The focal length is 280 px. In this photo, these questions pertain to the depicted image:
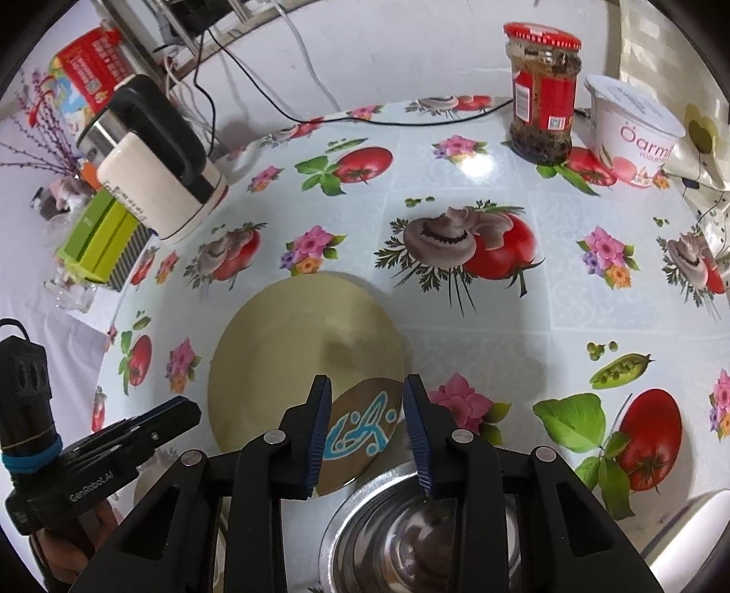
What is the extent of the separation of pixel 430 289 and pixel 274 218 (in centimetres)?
18.5

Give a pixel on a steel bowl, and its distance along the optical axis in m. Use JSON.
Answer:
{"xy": [420, 538], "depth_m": 0.119}

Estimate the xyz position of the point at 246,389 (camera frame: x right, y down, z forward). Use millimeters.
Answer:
(-87, 58, 187)

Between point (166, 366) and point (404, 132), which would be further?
point (404, 132)

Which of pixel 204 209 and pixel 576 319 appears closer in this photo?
pixel 576 319

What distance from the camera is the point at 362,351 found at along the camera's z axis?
6.48 inches

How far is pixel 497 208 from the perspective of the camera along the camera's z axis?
19.6cm

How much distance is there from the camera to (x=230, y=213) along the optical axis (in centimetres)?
31.5

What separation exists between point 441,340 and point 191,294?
26.2 centimetres

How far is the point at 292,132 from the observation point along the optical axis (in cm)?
36.9

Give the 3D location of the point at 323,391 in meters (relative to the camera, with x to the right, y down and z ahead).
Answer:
(-0.016, 0.031, 0.105)

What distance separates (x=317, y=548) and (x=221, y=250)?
299 millimetres

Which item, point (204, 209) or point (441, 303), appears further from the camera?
point (204, 209)

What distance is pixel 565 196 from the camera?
0.18 m

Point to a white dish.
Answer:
(693, 543)

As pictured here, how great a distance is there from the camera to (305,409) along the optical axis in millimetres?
92

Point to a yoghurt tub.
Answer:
[633, 132]

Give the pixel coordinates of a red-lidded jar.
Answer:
[543,96]

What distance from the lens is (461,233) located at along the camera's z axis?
19.7 centimetres

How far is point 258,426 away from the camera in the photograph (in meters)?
0.17

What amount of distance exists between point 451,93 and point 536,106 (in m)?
0.29
